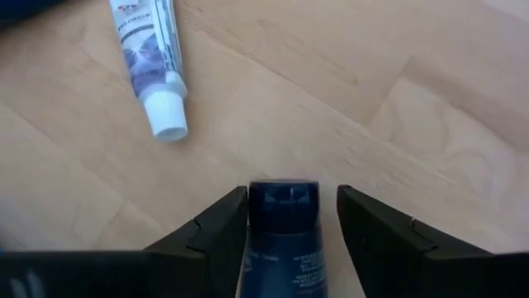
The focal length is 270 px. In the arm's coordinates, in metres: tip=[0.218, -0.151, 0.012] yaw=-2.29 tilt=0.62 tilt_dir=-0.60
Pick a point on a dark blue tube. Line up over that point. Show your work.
Dark blue tube: at (283, 228)
Going straight down, the gripper lands at: (291, 195)
Gap right in the picture ≈ -0.003 m
Gap up in the picture ≈ -0.012 m
Picture right, in the arm's axes = (cos(yaw), sin(yaw)) = (cos(-2.29), sin(-2.29)) = (-0.659, -0.752)
Picture up, in the arm's axes = (-sin(yaw), cos(yaw)) = (0.752, -0.659)
Move = gap right · picture right + gap up · picture up = -0.003 · (-0.659, -0.752) + (-0.012) · (0.752, -0.659) = (-0.007, 0.010) m
Goal = tip + move = (0.218, -0.151) + (-0.007, 0.010) = (0.211, -0.141) m
Length of the move = √((-0.007)² + 0.010²) = 0.012 m
Lined up to begin with (within 0.02 m)? 0.012 < 0.02, so yes
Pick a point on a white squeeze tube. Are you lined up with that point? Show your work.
White squeeze tube: at (153, 57)
Going straight down, the gripper lands at: (291, 195)
Gap right in the picture ≈ -0.062 m
Gap up in the picture ≈ 0.064 m
Picture right, in the arm's axes = (cos(yaw), sin(yaw)) = (cos(-2.29), sin(-2.29)) = (-0.659, -0.752)
Picture up, in the arm's axes = (-sin(yaw), cos(yaw)) = (0.752, -0.659)
Move = gap right · picture right + gap up · picture up = -0.062 · (-0.659, -0.752) + 0.064 · (0.752, -0.659) = (0.089, 0.004) m
Goal = tip + move = (0.218, -0.151) + (0.089, 0.004) = (0.307, -0.147) m
Length of the move = √(0.089² + 0.004²) = 0.089 m
Lined up (within 0.02 m)? 0.089 ≥ 0.02, so no
